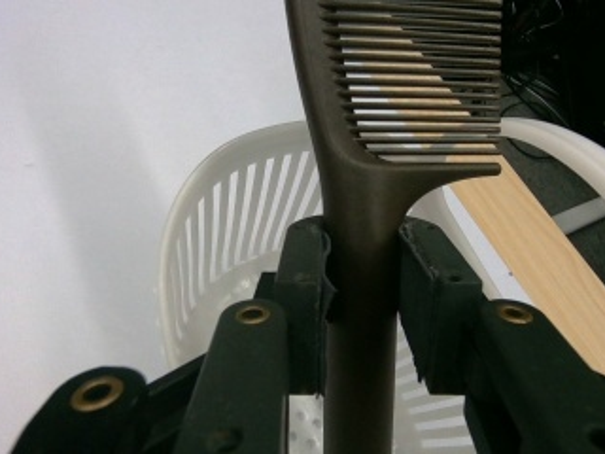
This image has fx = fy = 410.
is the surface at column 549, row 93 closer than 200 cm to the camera yes
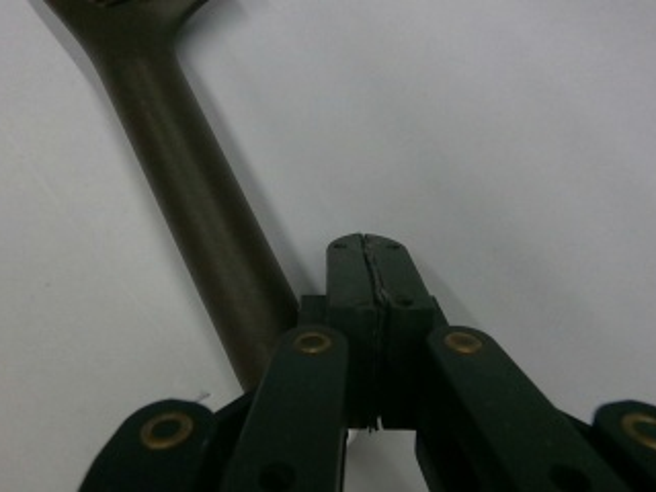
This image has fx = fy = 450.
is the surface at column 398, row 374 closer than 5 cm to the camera no
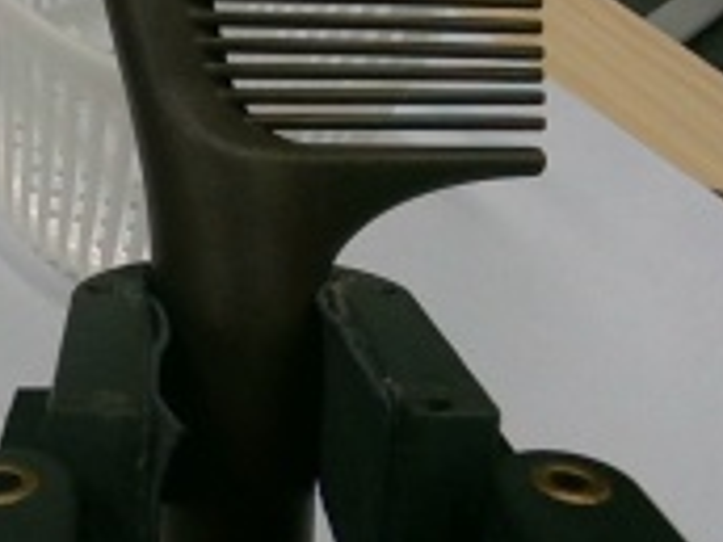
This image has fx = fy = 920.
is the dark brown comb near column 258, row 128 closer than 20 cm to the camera yes
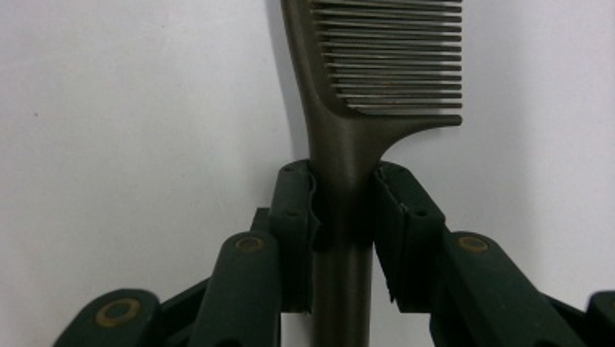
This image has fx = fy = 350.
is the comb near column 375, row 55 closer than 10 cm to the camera yes
